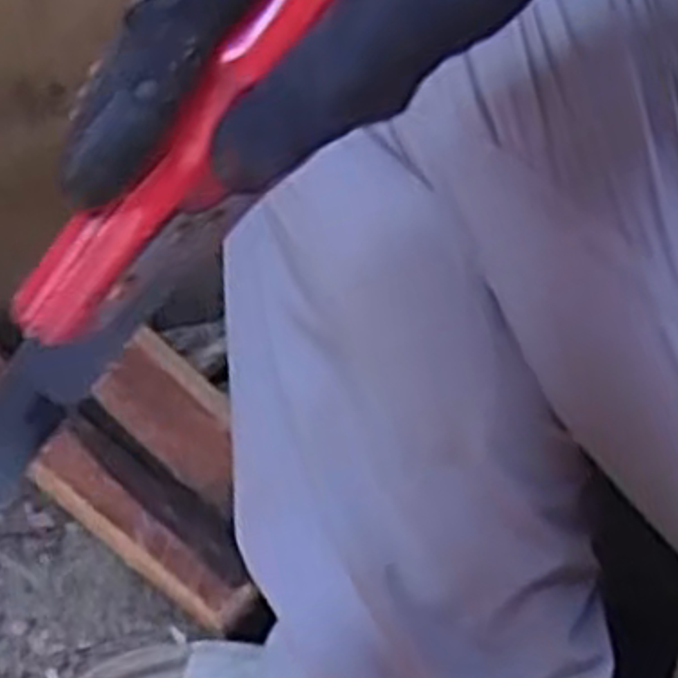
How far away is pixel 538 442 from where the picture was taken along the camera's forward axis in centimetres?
55.9

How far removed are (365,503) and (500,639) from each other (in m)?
0.083

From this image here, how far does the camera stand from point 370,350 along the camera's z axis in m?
0.544

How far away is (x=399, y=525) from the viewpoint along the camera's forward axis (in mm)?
557

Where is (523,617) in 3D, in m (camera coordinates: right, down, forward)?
(0.080, 0.121, 0.579)

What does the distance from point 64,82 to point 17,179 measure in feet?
0.230

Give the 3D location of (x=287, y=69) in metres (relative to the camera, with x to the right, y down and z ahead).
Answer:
(-0.013, -0.068, 0.318)

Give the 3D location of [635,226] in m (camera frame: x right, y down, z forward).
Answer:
(0.109, -0.042, 0.483)

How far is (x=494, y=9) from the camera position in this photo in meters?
0.331

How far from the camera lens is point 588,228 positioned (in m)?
0.486

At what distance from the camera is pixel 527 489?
0.560m

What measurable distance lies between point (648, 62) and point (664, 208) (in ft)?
0.185

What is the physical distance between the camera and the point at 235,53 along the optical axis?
32.4 cm

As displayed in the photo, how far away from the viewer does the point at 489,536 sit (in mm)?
559

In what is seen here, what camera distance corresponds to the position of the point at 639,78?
0.489m

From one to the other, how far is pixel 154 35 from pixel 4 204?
43.2 cm
